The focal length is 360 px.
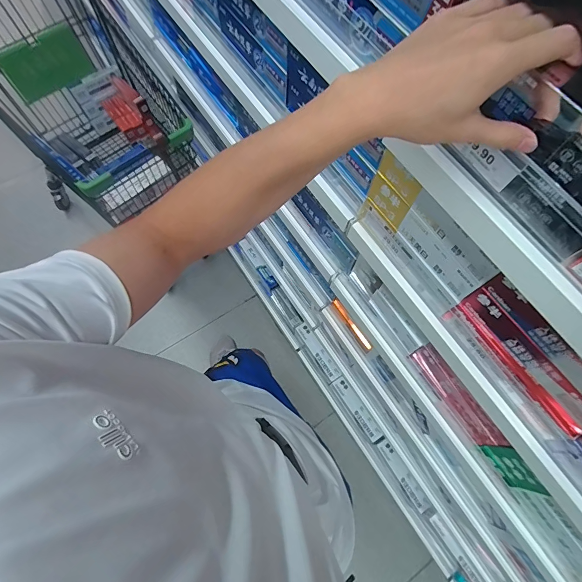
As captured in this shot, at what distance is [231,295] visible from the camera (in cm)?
160.4

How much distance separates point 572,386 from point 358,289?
0.398 metres

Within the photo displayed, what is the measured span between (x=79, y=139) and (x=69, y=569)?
1542mm

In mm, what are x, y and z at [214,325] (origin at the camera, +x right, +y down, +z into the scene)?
(-325, 146, 1525)

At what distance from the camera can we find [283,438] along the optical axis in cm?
47.6

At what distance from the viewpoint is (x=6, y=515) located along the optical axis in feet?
0.521

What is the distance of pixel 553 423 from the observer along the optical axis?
1.454ft

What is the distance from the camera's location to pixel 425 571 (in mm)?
1207

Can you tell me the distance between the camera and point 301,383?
4.724ft

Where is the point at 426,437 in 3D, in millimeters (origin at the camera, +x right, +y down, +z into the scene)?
(326, 353, 862)

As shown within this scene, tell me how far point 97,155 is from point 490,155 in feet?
4.432

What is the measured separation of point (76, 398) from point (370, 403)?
102.6 centimetres

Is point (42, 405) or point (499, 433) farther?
point (499, 433)

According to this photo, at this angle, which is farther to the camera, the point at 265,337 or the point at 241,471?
the point at 265,337

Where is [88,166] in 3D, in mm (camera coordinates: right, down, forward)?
(-709, -435, 1253)

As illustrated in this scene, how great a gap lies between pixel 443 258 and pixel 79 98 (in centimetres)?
139.2

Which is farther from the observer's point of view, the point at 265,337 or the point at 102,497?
the point at 265,337

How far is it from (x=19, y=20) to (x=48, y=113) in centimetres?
26.2

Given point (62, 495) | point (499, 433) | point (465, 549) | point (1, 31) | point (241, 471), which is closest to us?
point (62, 495)

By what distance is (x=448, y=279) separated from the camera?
0.473m

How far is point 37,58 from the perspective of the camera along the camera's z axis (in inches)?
45.51

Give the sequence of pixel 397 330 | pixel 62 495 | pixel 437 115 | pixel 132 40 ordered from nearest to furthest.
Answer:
1. pixel 62 495
2. pixel 437 115
3. pixel 397 330
4. pixel 132 40

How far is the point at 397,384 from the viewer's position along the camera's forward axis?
847 mm
